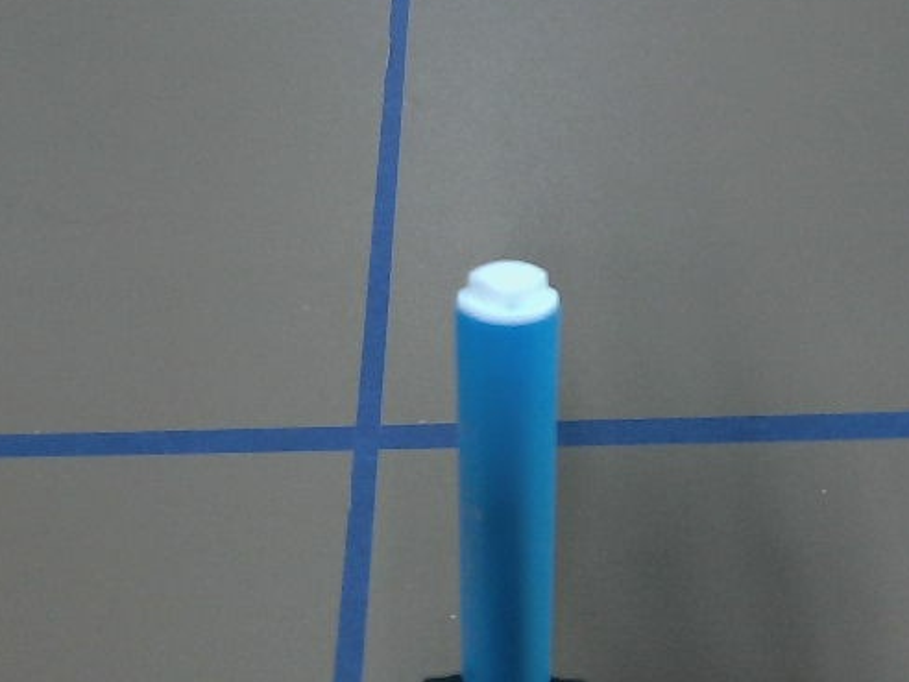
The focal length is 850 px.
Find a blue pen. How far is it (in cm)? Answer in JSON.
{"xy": [507, 305], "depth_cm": 13.7}
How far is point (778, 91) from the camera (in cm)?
39.3
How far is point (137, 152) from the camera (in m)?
0.43
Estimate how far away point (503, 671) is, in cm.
15.1
